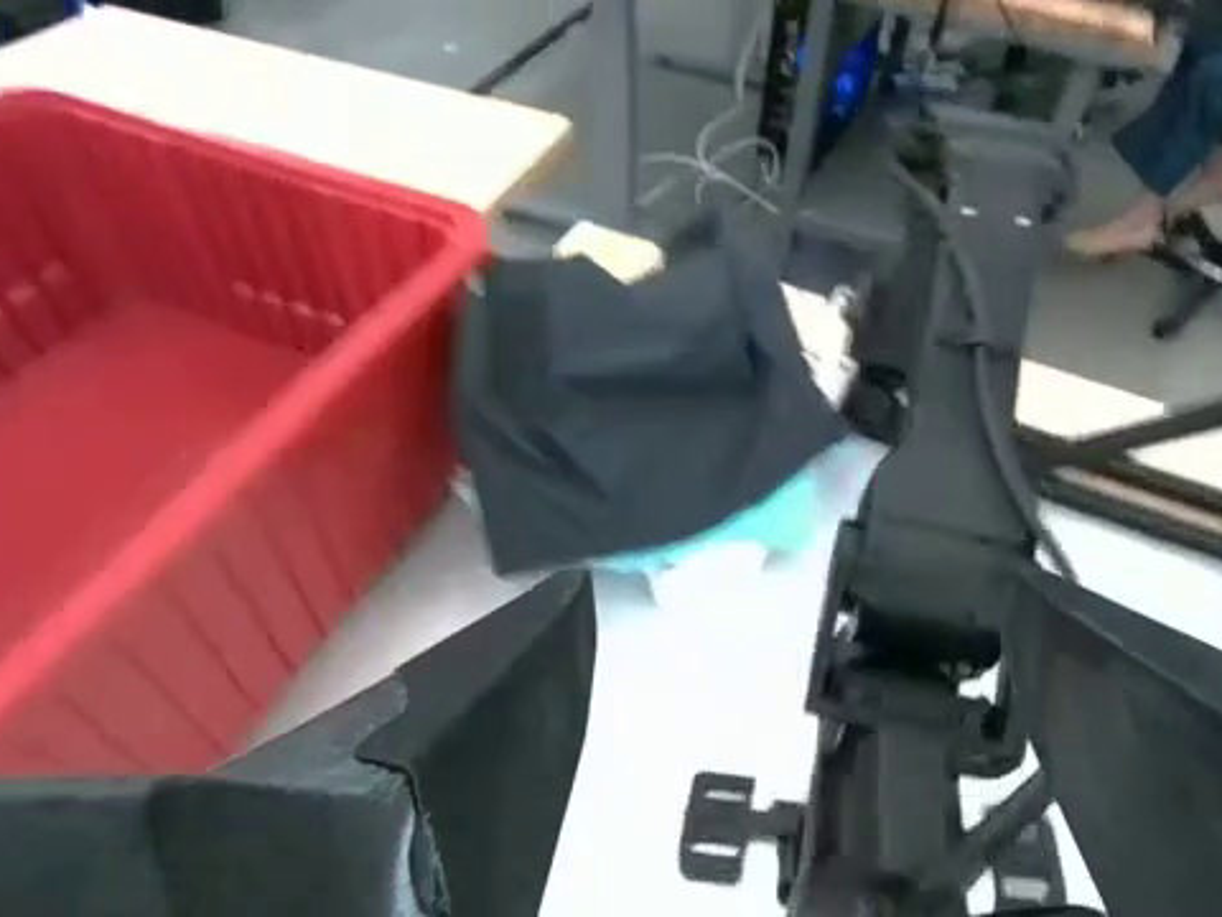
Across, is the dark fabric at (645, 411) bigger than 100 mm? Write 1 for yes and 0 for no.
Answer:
1
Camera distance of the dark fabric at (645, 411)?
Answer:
594 mm.
